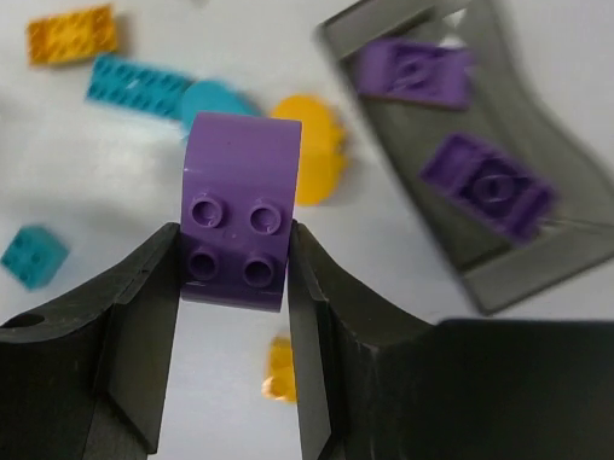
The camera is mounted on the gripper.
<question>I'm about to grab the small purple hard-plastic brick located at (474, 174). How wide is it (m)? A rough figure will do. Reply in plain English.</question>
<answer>Width-wise, the small purple hard-plastic brick located at (474, 174) comes in at 0.03 m.</answer>
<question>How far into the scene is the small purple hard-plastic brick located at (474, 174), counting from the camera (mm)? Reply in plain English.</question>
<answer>The z-distance from the camera to the small purple hard-plastic brick located at (474, 174) is 240 mm.</answer>
